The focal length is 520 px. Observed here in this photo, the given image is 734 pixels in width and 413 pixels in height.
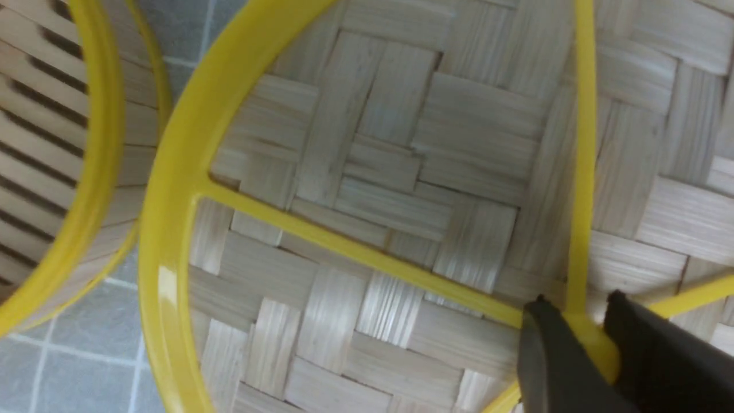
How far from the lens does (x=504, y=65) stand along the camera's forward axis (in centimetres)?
13.7

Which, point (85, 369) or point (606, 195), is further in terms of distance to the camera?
point (85, 369)

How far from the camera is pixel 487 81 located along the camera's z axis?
138 millimetres

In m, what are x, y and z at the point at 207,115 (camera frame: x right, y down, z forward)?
(-0.047, -0.028, 0.143)

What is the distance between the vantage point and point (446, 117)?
5.47 inches

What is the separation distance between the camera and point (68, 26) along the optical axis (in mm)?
247

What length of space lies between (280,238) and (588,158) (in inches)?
3.40

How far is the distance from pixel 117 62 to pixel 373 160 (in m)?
0.144

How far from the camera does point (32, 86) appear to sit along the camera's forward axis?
10.00 inches

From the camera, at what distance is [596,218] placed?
13.7 cm

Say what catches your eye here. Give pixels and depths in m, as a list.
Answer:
- lid (389, 201): 0.142 m
- basket (86, 172): 0.205 m

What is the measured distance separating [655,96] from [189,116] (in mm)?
123

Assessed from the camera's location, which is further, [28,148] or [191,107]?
[28,148]

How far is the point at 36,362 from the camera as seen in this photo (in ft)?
0.938

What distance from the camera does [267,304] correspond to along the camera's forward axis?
15.2 centimetres

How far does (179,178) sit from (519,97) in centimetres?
9.5

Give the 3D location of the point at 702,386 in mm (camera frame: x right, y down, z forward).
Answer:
(49, 26, 80)

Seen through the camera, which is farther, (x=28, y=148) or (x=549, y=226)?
(x=28, y=148)
